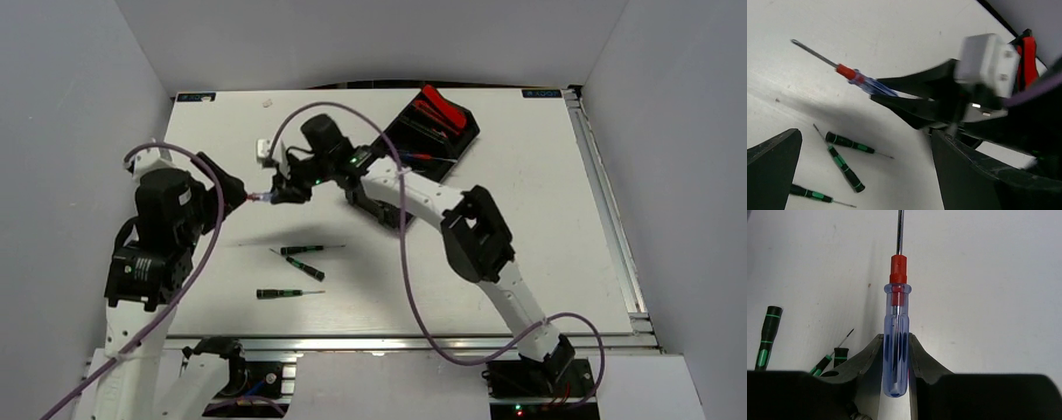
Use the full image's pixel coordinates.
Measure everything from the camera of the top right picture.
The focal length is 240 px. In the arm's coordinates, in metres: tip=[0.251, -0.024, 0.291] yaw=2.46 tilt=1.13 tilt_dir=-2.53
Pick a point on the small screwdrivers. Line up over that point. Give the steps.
Small screwdrivers: pixel (845, 170)
Spot straight below the gripper: (785, 143)
Offset right in the picture ≈ 0.102 m
Offset up in the picture ≈ -0.045 m
Picture right, in the arm's axes = (cos(yaw), sin(yaw)) = (cos(2.46), sin(2.46)) = (-0.777, 0.630)
Picture up, in the arm's axes = (-sin(yaw), cos(yaw)) = (-0.630, -0.777)
Move = offset right × picture right + offset up × picture up = 0.102 × (-0.777, 0.630) + (-0.045) × (-0.630, -0.777) = (-0.051, 0.099) m
Goal = tip + move = (0.251, -0.024) + (-0.051, 0.099) = (0.200, 0.075) m
Length of the move = √((-0.051)² + 0.099²) = 0.111 m
Lined up before moving (within 0.02 m)? 0.111 ≥ 0.02, so no
